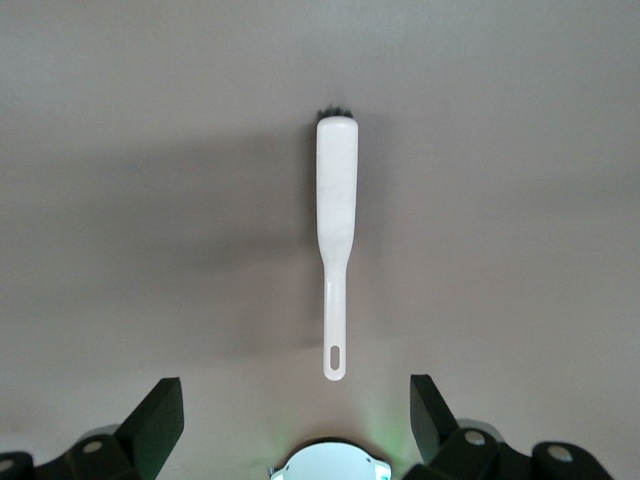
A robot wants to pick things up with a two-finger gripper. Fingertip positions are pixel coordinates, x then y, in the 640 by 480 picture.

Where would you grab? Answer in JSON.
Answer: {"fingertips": [[311, 244], [359, 244]]}

